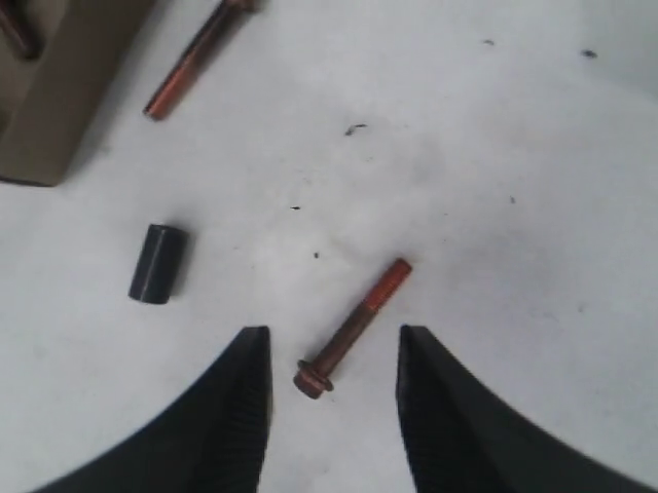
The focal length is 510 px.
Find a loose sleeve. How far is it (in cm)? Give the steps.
Location: (157, 263)
Endpoints: (146, 302), (171, 226)
Apparent size = √((171 − 146)² + (302 − 226)²) = 80 px
Physical size ≈ 3.4 cm
Depth = focal length × physical size / apparent size = 510 × 3.4 / 80 = 21.7 cm
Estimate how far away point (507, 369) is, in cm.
23.3
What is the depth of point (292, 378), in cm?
23.4
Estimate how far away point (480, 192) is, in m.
0.230
